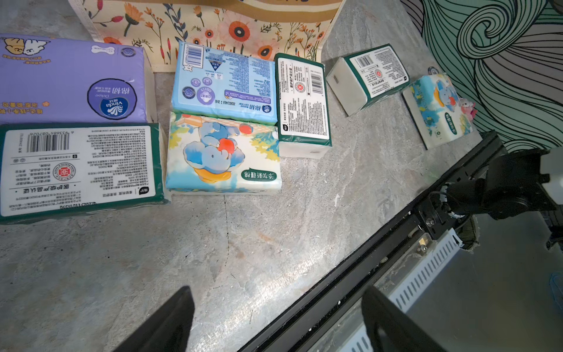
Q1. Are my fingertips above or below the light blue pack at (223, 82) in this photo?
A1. Below.

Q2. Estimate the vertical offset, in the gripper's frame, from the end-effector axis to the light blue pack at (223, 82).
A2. 0.077 m up.

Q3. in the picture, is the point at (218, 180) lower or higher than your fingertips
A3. Higher.

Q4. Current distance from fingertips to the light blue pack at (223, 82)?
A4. 0.252 m.

